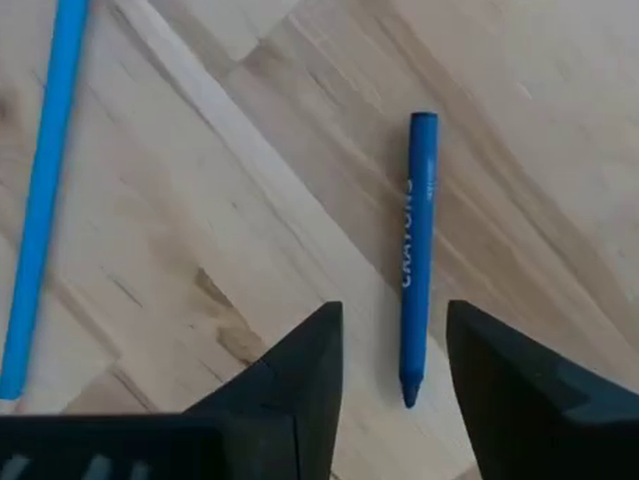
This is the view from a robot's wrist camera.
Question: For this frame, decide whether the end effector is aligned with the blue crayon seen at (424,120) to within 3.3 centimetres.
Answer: No.

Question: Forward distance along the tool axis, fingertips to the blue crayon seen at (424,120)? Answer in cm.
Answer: Approximately 3.4 centimetres.

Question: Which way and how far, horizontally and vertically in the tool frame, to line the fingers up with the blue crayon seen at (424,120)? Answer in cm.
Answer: Right: 0.8 centimetres, up: 4.3 centimetres.

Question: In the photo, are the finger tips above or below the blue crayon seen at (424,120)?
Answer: Below.

